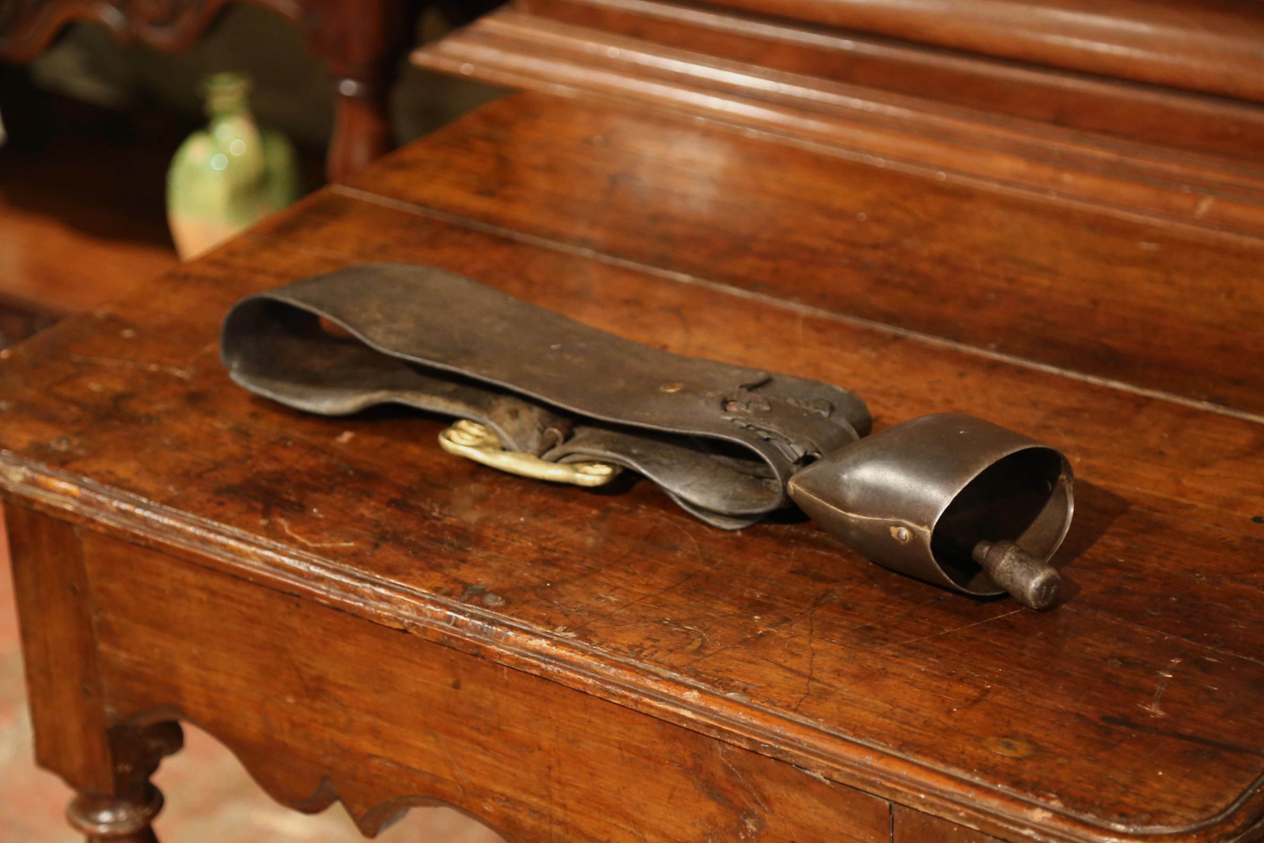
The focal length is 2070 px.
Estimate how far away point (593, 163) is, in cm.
154.2
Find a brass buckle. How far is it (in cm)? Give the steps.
Pixel: (520, 461)
Edge pixels: (439, 435), (612, 479)
Size in the image = √((612 − 439)² + (479 − 435)²) = 179 px
Real size ≈ 9.7 cm
Distance from the camera = focal length × real size / size in the image = 2070 × 9.7 / 179 = 112.2 cm
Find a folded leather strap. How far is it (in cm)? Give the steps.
Pixel: (538, 384)
Edge pixels: (230, 314), (862, 435)
Size in the image = √((862 − 230)² + (435 − 314)²) = 643 px
Real size ≈ 36.4 cm
Distance from the camera = focal length × real size / size in the image = 2070 × 36.4 / 643 = 117.2 cm
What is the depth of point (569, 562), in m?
1.081
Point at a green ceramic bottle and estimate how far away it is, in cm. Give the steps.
Pixel: (226, 171)
Edge pixels: (199, 254), (249, 81)
Size in the image = √((249 − 199)² + (254 − 81)²) = 180 px
Real size ≈ 18.6 cm
Distance from the camera = focal length × real size / size in the image = 2070 × 18.6 / 180 = 213.9 cm
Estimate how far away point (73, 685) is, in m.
1.236
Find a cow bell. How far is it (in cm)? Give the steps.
Pixel: (948, 504)
Edge pixels: (797, 474), (1067, 527)
Size in the image = √((1067 − 797)² + (527 − 474)²) = 275 px
Real size ≈ 14.0 cm
Distance from the camera = focal length × real size / size in the image = 2070 × 14.0 / 275 = 105.4 cm
